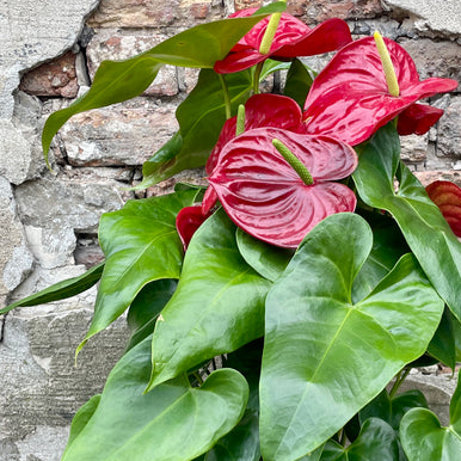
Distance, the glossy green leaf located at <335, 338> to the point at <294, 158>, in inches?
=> 5.9 inches
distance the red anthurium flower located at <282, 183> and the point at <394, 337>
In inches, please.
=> 6.4 inches
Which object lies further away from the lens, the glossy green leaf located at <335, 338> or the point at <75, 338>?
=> the point at <75, 338>
